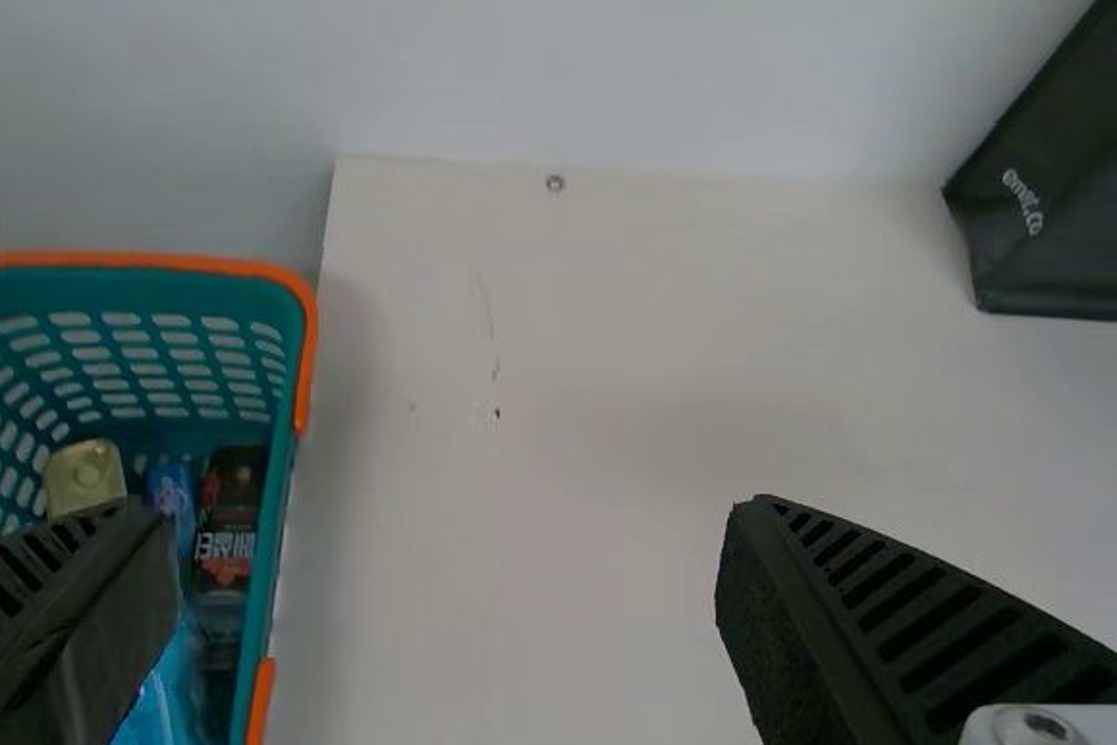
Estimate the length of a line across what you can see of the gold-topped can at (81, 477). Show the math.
Real size ≈ 5.6 cm
Edge pixels: (44, 489), (120, 465)
Size in the image = √((120 − 44)² + (489 − 465)²) = 80 px
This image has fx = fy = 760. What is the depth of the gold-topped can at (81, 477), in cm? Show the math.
Distance from the camera = focal length × real size / size in the image = 760 × 5.6 / 80 = 53.2 cm
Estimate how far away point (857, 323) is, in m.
0.54
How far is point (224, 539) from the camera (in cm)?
51.7
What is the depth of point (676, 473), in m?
0.48
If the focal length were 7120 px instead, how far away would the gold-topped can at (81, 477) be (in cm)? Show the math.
Distance from the camera = focal length × real size / size in the image = 7120 × 5.6 / 80 = 498.4 cm
